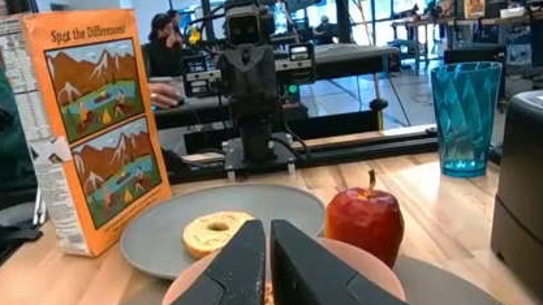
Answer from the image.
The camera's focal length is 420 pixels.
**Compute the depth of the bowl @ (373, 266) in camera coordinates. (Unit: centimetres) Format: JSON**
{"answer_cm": 33.9}

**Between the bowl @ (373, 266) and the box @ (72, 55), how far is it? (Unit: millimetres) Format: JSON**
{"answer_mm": 418}

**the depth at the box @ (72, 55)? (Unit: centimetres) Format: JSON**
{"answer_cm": 51.8}

